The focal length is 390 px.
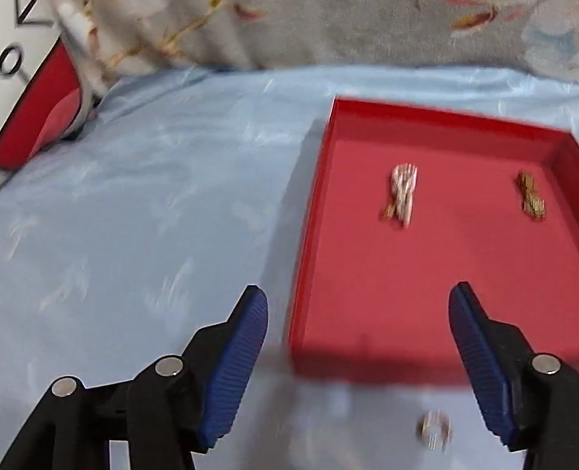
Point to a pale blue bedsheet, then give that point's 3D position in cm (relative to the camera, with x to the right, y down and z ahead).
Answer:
(137, 233), at (-12.0, 0.2, 28.8)

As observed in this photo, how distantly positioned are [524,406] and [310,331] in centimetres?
17.3

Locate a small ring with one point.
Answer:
(435,430)

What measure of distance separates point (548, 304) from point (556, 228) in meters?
0.088

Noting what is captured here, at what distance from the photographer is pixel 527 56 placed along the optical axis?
374 millimetres

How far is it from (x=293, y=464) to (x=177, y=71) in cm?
43.8

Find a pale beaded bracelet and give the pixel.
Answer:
(403, 195)

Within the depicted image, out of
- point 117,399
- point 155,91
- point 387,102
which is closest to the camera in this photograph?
point 117,399

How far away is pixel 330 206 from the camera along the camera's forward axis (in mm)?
303

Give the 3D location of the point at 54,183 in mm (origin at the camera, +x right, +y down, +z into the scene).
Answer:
(-237, -42, 330)

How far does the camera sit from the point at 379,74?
40.2 cm

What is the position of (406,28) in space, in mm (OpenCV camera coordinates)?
(129, -235, 378)

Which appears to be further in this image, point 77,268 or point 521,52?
point 521,52

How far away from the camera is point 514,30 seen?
350 millimetres

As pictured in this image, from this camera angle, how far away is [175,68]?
44.3 cm

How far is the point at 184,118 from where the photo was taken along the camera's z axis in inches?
14.23

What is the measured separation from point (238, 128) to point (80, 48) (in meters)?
0.276

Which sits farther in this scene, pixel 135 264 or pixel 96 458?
pixel 135 264

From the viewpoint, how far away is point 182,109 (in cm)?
37.8

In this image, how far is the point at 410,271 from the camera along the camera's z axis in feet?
0.844
